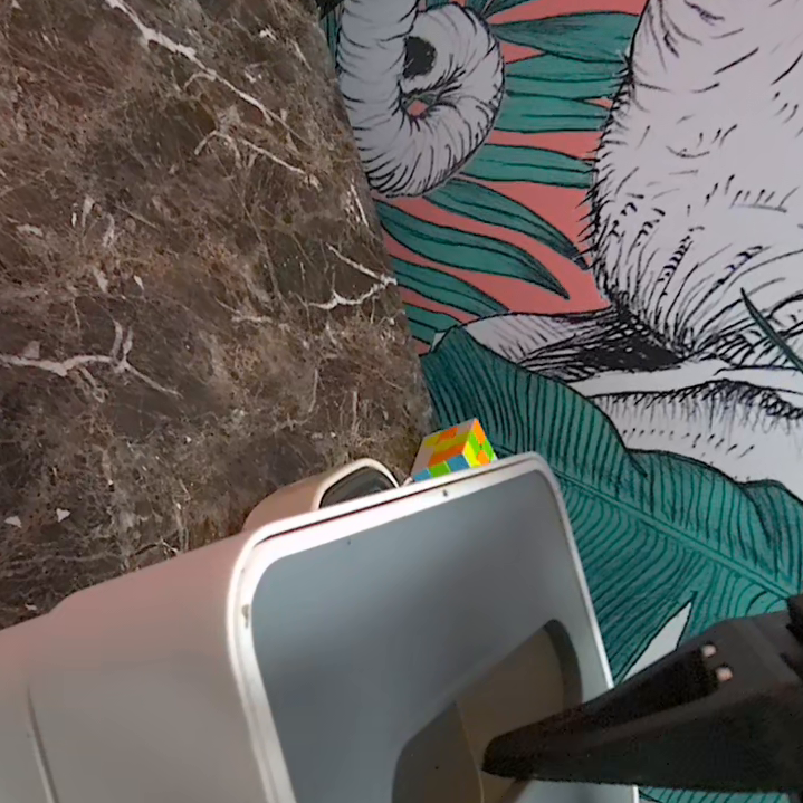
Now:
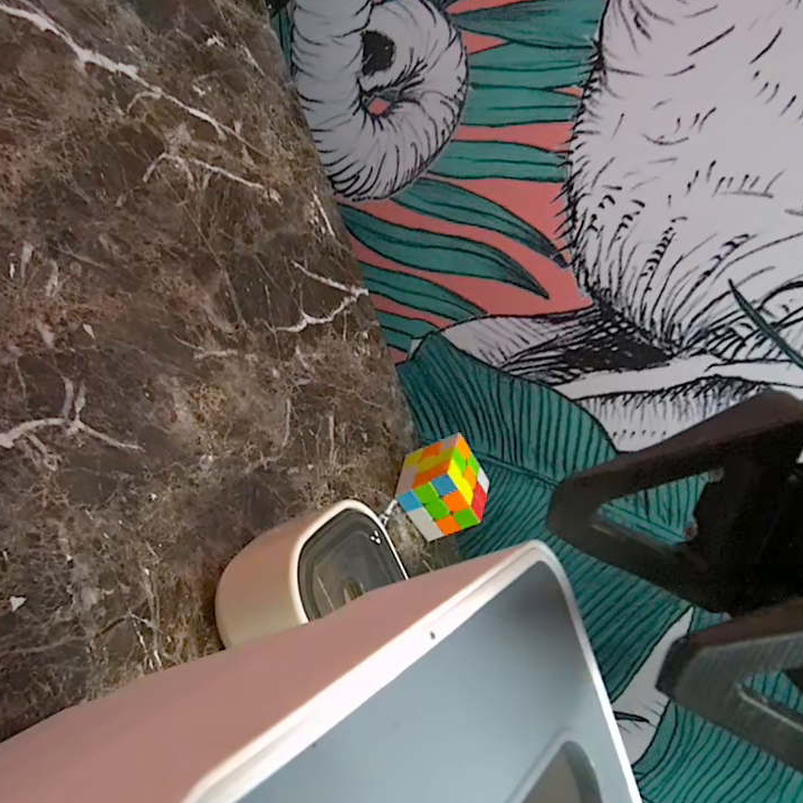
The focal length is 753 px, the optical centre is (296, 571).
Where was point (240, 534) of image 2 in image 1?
[265, 485]
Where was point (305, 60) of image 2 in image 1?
[349, 62]
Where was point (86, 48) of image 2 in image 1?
[150, 28]
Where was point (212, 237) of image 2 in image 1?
[255, 212]
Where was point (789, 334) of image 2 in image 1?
[795, 343]
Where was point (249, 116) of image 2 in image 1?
[295, 106]
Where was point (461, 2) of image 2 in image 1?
[501, 14]
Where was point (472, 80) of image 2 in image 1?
[508, 88]
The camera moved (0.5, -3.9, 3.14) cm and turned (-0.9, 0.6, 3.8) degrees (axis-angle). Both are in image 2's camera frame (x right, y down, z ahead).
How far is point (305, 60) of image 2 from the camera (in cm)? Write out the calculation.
Same point in image 1: (349, 62)
Lens distortion: small, but non-square pixels can throw off triangulation
Depth by eye ≈ 77.4 cm
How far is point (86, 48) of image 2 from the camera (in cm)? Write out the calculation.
Same point in image 1: (150, 28)
Lens distortion: small, but non-square pixels can throw off triangulation
Depth by eye ≈ 49.2 cm
